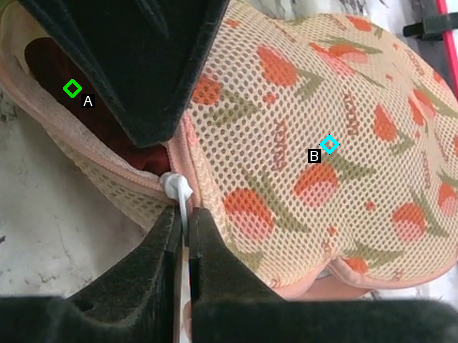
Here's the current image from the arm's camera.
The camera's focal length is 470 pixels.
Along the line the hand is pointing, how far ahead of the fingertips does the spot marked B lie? 5.8 cm along the approach axis.
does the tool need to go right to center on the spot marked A no
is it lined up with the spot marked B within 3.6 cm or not no
